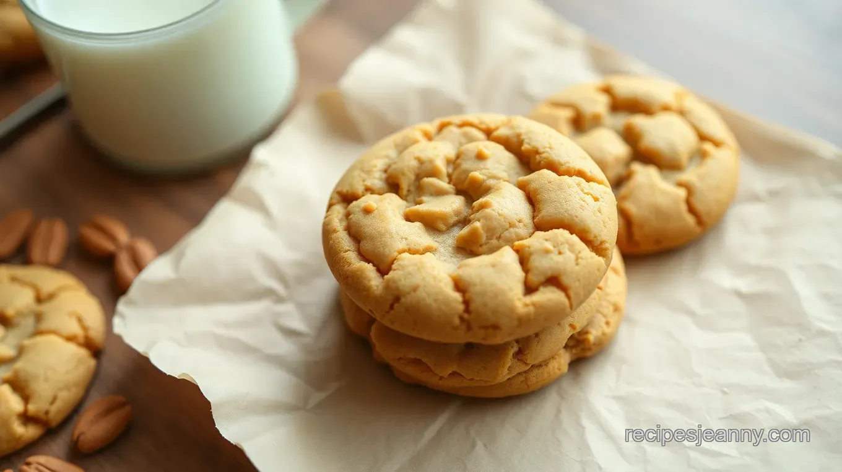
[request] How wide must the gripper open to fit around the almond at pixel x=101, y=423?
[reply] 1.1 cm or so.
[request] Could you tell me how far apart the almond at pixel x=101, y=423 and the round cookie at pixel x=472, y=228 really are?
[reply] Around 11.6 cm.
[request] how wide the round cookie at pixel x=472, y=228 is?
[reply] Around 7.4 cm, I'd say.
